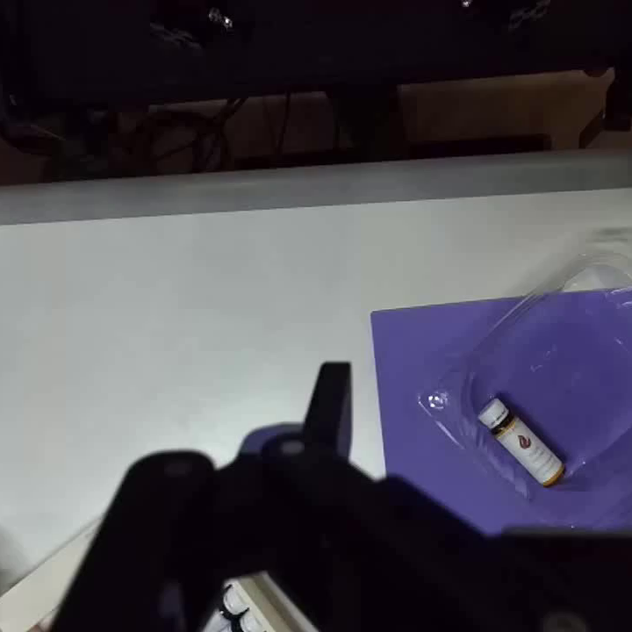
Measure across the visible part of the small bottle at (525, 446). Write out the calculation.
Real span ≈ 8.1 cm
Edge pixels: (485, 405), (558, 480)
Span in the image = √((558 − 485)² + (480 − 405)²) = 105 px
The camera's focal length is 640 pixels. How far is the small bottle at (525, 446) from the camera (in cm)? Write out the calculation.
Depth = focal length × real span ÷ span in the image = 640 × 8.1 ÷ 105 = 49.4 cm
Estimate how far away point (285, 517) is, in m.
0.112
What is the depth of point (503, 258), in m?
0.523
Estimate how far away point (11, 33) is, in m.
0.543
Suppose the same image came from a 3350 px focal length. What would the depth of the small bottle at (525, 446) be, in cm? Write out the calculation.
Depth = focal length × real span ÷ span in the image = 3350 × 8.1 ÷ 105 = 258.4 cm
